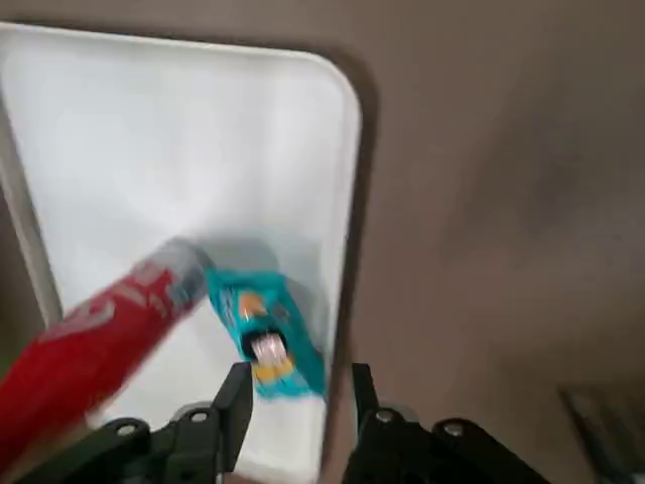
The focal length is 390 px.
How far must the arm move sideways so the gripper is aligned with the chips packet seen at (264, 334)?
left 0.029 m
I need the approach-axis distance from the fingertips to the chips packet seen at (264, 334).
roughly 0.089 m
